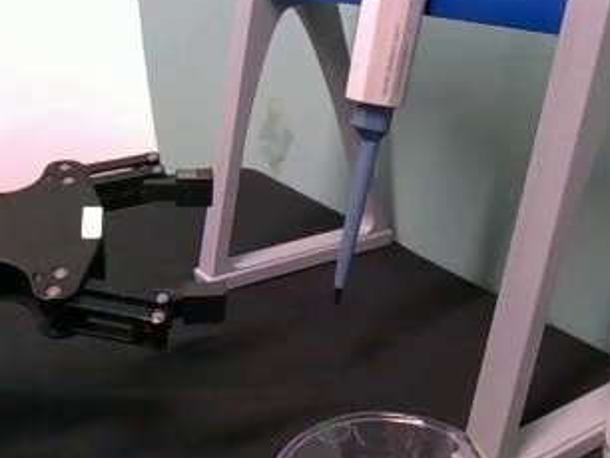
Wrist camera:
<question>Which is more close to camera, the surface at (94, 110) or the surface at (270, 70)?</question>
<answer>The surface at (270, 70)</answer>
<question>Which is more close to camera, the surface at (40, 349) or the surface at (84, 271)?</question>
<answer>The surface at (84, 271)</answer>
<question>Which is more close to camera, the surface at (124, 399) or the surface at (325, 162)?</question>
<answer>The surface at (124, 399)</answer>
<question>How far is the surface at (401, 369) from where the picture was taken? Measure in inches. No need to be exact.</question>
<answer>18 inches</answer>
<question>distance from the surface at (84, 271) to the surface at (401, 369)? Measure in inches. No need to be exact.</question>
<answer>8 inches</answer>
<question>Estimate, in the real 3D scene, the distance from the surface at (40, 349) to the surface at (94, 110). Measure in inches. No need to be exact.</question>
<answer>25 inches</answer>
